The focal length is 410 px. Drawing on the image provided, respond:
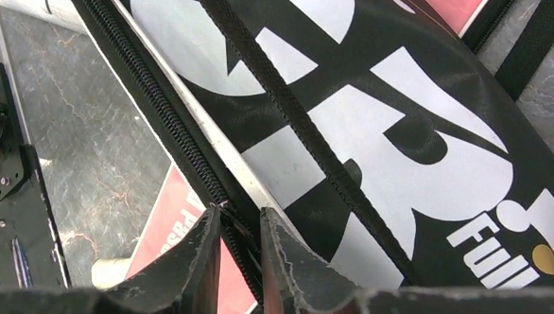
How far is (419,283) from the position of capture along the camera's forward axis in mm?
159

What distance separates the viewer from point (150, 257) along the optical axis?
32.3 cm

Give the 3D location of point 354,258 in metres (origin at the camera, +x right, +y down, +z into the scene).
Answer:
(0.029, 0.039, 0.156)

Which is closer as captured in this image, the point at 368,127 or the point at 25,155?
the point at 368,127

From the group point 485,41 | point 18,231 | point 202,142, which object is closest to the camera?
point 202,142

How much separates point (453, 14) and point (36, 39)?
19.88 inches

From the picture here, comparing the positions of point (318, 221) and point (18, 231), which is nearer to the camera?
point (318, 221)

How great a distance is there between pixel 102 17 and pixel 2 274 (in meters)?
0.46

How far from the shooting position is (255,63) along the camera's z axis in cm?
17.1

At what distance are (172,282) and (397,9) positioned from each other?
187 mm

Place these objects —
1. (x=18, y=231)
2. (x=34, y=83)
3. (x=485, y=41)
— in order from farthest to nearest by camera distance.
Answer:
(x=34, y=83), (x=18, y=231), (x=485, y=41)

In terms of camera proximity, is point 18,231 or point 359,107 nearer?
point 359,107

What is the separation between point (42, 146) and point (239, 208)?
434 millimetres

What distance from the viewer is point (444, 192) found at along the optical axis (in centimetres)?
17.9

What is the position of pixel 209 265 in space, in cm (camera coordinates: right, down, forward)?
(-1.5, 2.4, 9.1)

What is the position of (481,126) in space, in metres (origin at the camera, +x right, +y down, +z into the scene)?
(0.094, -0.014, 0.196)

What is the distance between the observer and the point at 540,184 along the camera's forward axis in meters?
0.19

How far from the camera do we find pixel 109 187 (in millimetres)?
416

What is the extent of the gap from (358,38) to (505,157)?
86mm

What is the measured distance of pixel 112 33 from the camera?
0.16 metres

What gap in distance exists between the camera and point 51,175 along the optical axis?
1.524 feet

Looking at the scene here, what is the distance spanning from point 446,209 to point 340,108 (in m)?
0.06

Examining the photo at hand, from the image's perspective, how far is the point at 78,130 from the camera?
45.4cm
